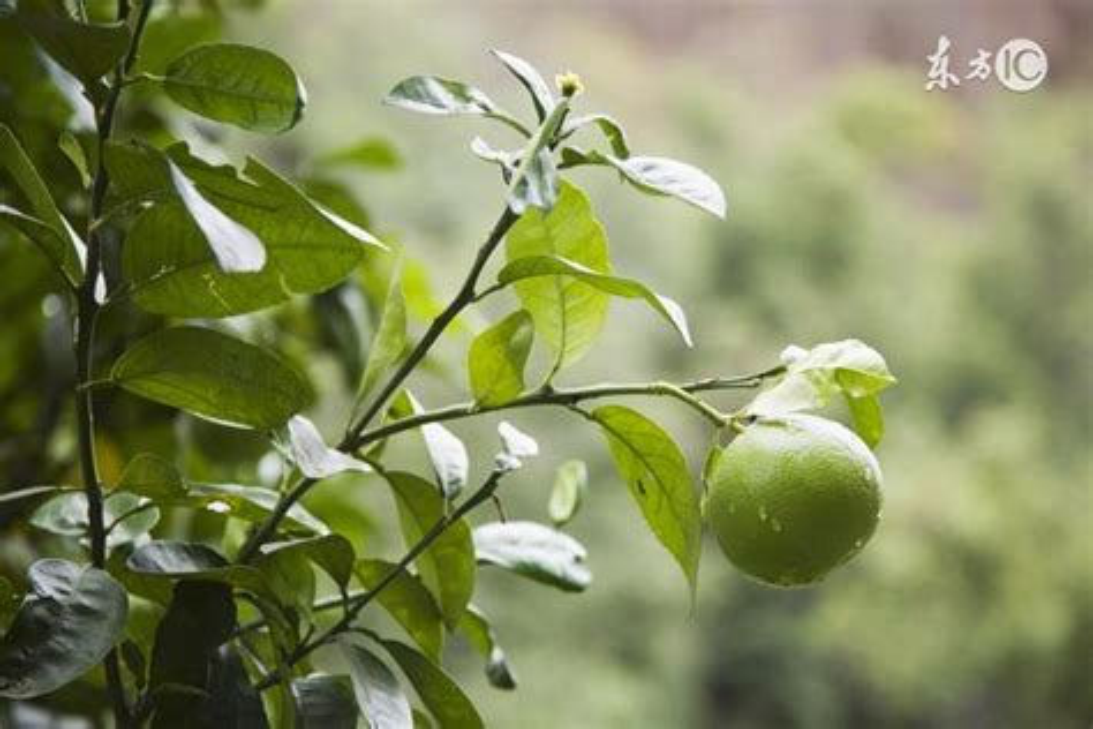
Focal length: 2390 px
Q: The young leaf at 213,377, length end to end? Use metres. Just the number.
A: 0.075
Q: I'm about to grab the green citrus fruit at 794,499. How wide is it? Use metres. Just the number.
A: 0.068
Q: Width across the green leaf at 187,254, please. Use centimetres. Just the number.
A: 6.3
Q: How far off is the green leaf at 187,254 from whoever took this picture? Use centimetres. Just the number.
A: 93.9
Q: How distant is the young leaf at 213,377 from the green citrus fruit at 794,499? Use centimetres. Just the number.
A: 23.3
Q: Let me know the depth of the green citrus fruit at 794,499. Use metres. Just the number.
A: 0.916
